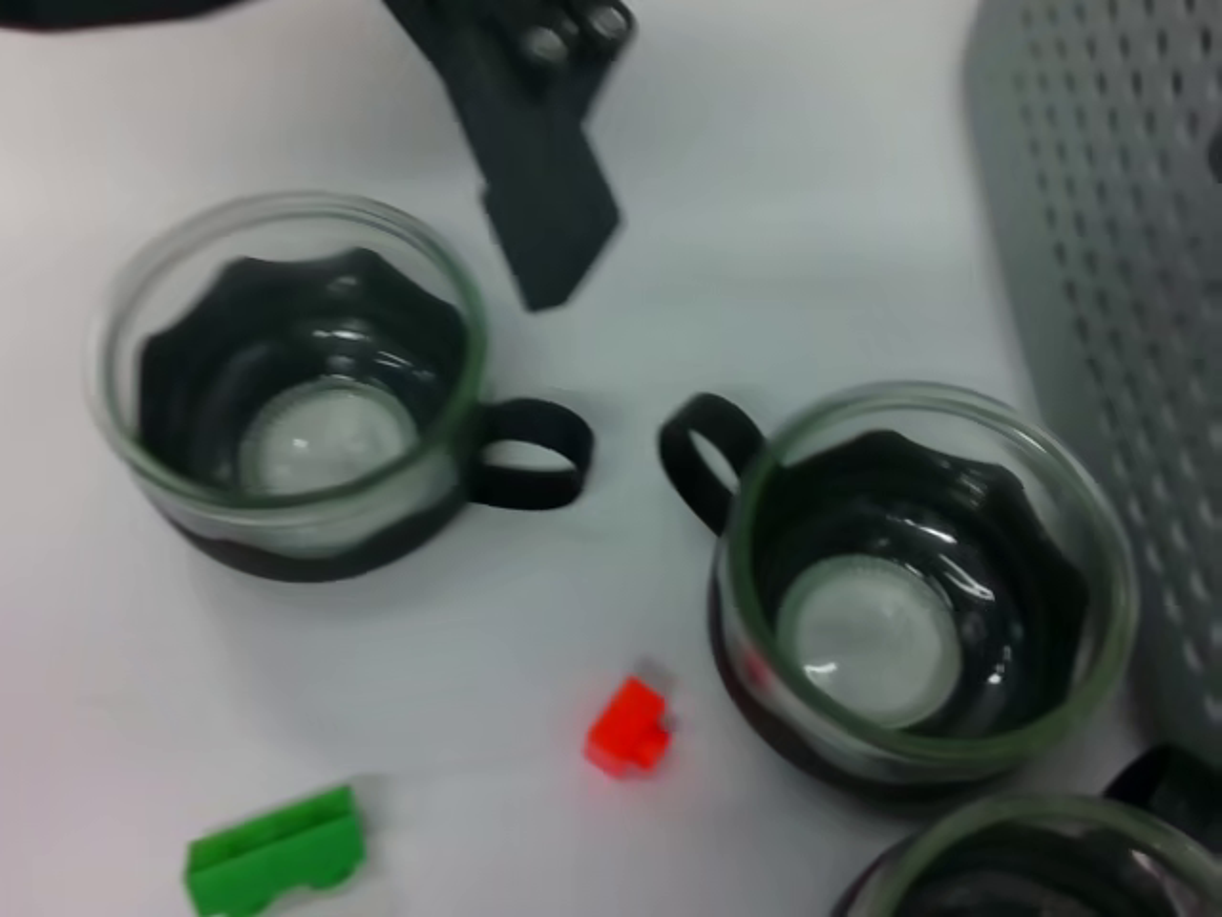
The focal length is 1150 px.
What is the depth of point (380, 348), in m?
0.268
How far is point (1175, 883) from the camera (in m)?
0.202
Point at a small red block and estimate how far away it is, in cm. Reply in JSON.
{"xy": [631, 736], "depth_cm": 22.9}
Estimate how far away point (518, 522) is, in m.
0.263
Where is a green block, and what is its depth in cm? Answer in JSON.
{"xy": [308, 845], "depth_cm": 21.8}
